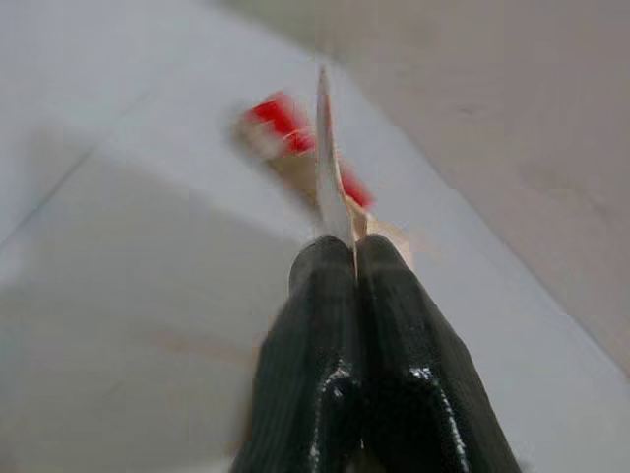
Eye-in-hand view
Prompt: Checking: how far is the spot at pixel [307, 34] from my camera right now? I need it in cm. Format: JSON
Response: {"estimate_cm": 85.5}

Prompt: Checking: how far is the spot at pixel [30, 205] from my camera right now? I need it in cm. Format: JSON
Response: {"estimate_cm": 14.4}

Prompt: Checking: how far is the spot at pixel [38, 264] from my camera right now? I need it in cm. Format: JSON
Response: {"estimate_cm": 13.3}

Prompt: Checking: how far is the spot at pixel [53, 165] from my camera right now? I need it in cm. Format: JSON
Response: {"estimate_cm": 16.3}

